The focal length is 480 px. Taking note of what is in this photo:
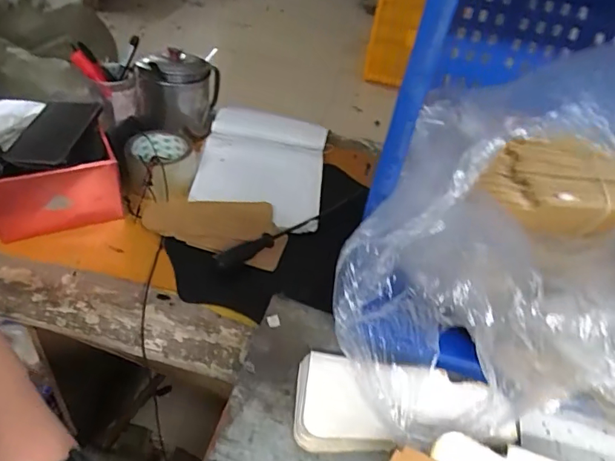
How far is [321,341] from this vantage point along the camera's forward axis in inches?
18.62

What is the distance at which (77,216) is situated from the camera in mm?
643

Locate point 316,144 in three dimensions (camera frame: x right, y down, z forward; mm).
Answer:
(15, -143, 807)

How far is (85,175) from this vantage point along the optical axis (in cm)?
60.0

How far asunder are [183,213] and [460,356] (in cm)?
41.4

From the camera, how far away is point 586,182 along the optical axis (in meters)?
0.478

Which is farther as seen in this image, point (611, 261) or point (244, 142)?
point (244, 142)

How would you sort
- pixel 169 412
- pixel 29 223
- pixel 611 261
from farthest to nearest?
pixel 169 412
pixel 29 223
pixel 611 261

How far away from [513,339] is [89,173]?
519mm

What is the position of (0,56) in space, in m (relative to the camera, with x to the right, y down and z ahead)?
(-1.248, -0.706, 1.906)

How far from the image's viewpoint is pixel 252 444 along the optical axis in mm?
400

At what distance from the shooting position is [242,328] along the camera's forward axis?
553mm

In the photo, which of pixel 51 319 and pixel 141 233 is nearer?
pixel 51 319

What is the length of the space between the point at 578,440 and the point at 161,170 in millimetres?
570

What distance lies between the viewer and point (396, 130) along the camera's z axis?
0.370 metres

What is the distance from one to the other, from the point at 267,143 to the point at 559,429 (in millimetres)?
585

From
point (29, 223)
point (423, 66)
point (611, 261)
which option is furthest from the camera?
point (29, 223)

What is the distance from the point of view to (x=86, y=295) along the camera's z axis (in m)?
0.557

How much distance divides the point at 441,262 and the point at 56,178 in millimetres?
467

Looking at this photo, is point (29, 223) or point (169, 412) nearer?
point (29, 223)

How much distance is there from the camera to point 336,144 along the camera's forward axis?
35.44 inches

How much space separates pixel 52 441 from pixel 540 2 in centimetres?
69.8

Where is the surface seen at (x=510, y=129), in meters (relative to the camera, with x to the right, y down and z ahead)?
(0.123, -0.061, 0.298)
